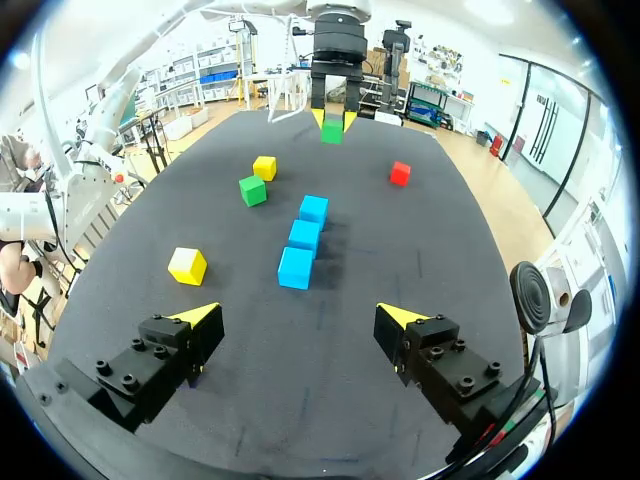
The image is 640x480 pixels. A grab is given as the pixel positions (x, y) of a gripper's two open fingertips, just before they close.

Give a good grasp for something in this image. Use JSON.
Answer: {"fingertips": [[386, 172], [412, 182]]}

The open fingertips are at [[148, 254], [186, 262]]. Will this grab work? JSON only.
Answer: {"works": false, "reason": "finger_hits_object"}

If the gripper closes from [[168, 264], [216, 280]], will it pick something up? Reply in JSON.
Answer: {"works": true}

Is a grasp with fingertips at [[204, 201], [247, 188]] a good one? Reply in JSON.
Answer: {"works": false, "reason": "finger_hits_object"}

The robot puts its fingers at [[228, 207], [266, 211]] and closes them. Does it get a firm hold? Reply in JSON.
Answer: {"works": false, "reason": "slips"}

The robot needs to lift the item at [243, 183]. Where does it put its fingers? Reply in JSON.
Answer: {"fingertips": [[236, 201], [269, 188]]}

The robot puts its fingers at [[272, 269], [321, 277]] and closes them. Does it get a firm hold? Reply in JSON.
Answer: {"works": true}

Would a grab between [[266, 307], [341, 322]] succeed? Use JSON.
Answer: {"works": false, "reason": "misses"}

